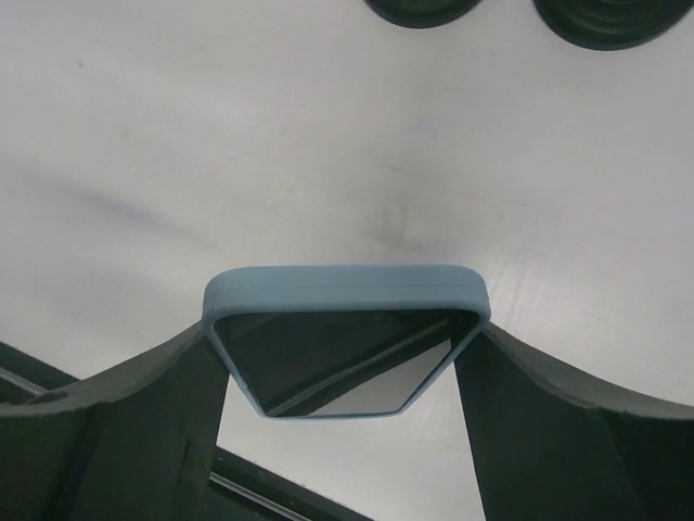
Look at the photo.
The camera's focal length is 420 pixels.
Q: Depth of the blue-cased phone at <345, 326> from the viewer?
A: 10.6 centimetres.
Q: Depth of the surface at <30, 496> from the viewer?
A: 5.6 centimetres.
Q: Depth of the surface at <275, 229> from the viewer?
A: 34.4 centimetres.
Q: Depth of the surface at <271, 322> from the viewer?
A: 10.3 centimetres.
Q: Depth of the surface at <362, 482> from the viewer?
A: 33.9 centimetres.
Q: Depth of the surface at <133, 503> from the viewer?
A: 7.8 centimetres.
